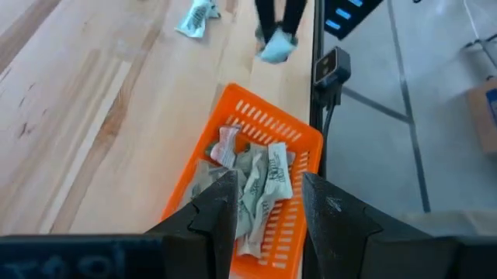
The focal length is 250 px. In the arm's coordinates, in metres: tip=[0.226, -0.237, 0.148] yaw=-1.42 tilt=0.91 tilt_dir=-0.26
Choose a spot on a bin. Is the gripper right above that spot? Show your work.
Bin: at (303, 135)
Where the gripper would land: (187, 228)
Error right in the image: about 0.092 m
Error up in the image: about 0.088 m
Image right, in the arm's axes = (cos(yaw), sin(yaw)) = (cos(-1.42), sin(-1.42)) = (0.150, -0.989)
Image up, in the arm's axes = (-sin(yaw), cos(yaw)) = (0.989, 0.150)
Move = error right * image right + error up * image up = 0.092 * (0.150, -0.989) + 0.088 * (0.989, 0.150) = (0.101, -0.078) m
Target = tip + move = (0.226, -0.237) + (0.101, -0.078) = (0.327, -0.315) m
Length of the move = sqrt(0.101^2 + (-0.078)^2) = 0.128 m
Lined up (within 0.02 m)? 0.128 >= 0.02, so no
